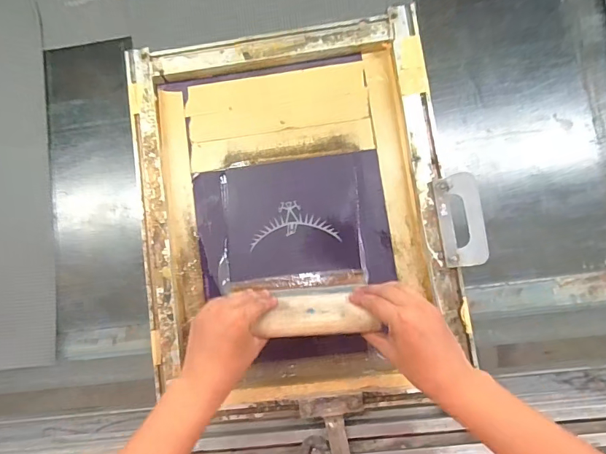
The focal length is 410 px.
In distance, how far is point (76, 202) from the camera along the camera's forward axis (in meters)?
0.583

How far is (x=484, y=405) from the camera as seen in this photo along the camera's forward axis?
0.406 meters

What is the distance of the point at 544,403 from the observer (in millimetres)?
548

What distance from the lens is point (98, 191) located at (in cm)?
58.7

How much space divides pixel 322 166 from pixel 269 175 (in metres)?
0.078

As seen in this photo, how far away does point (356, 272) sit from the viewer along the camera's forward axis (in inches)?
23.00

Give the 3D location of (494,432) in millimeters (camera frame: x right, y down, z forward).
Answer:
(171, 188, 397)

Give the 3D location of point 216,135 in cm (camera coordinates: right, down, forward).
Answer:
(-12.9, -13.4, 60.5)

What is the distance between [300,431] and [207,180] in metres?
0.367

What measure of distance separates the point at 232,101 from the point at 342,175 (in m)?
0.194

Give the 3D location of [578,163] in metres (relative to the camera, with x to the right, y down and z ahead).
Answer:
(0.364, -0.084, 0.611)

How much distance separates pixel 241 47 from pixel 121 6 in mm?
207

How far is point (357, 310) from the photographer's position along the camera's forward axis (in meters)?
0.484

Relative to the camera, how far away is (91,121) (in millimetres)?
605

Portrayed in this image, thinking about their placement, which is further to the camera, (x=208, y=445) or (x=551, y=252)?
(x=551, y=252)

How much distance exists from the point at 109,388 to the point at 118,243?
32.87 inches

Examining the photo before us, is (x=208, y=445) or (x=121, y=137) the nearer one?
(x=208, y=445)

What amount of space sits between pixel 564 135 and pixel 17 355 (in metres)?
1.228

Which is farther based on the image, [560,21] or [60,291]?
[560,21]

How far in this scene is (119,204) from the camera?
591 mm

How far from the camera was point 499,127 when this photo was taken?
0.616 m
